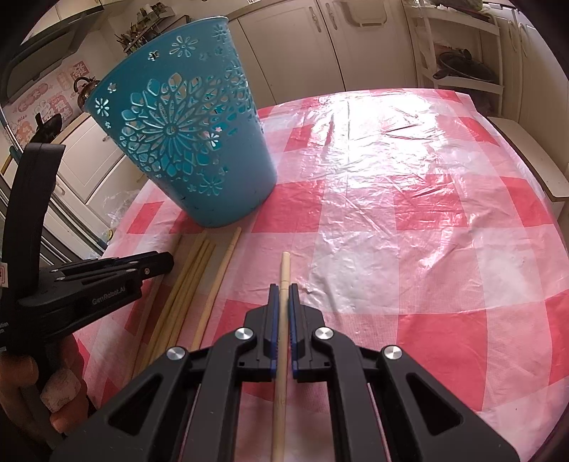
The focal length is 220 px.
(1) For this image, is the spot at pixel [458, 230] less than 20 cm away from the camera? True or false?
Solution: true
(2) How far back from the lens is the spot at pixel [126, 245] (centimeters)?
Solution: 24.2
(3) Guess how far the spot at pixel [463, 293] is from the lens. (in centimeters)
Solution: 9.0
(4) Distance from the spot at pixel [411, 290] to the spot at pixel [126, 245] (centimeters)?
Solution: 31.9
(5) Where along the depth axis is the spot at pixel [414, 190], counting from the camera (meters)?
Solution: 0.144
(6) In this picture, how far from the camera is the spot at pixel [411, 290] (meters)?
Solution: 0.105
